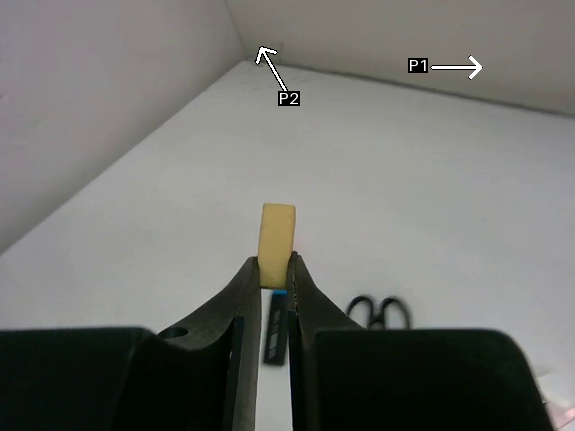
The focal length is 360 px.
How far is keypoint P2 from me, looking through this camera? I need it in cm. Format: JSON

{"answer_cm": 78.0}

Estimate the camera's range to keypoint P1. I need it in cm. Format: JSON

{"answer_cm": 51.9}

